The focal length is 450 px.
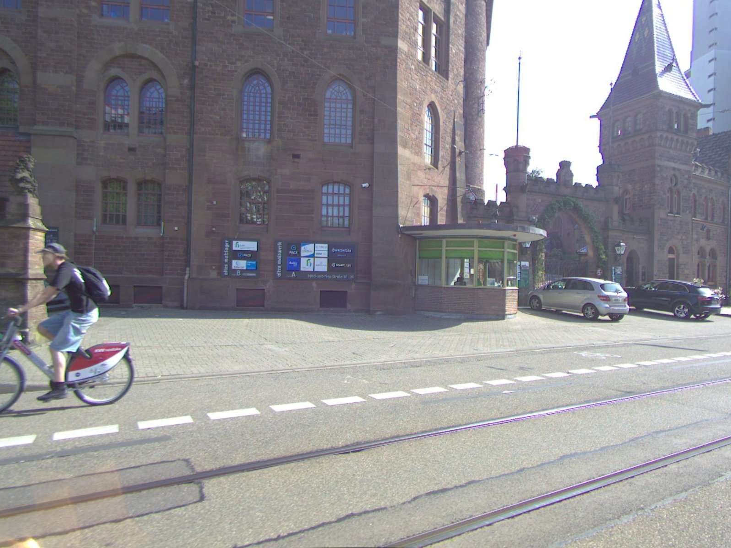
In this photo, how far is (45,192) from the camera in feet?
50.3

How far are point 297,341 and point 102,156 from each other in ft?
36.3

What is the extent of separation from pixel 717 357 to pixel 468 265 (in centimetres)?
1068

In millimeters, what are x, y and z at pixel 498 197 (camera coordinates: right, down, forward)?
(6597, -3635, 22431)

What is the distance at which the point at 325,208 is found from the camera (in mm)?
16812

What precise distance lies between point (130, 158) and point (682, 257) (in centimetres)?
2990

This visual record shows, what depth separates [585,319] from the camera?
16.9m

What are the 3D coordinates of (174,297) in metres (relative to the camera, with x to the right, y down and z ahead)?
(-6.86, 0.80, 16.11)

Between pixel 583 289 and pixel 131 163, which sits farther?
pixel 583 289

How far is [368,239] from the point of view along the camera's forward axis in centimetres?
1670

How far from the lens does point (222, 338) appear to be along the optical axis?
33.4 ft

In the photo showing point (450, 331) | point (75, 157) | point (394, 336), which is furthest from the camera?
point (75, 157)

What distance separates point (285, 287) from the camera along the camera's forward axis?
16.3m

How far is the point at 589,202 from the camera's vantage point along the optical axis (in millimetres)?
24643

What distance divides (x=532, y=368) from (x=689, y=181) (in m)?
27.6

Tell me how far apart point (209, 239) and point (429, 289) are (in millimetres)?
8142

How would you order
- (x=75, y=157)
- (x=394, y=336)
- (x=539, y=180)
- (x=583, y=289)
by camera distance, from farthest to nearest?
(x=539, y=180) > (x=583, y=289) > (x=75, y=157) > (x=394, y=336)

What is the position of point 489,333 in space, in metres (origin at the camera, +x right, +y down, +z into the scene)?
(3.49, 1.59, 12.65)

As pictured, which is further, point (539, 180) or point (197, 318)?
point (539, 180)

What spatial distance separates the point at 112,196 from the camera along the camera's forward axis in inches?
645

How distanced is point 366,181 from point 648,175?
19.1m

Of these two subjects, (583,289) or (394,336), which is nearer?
(394,336)

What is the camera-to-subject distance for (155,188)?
1634 cm
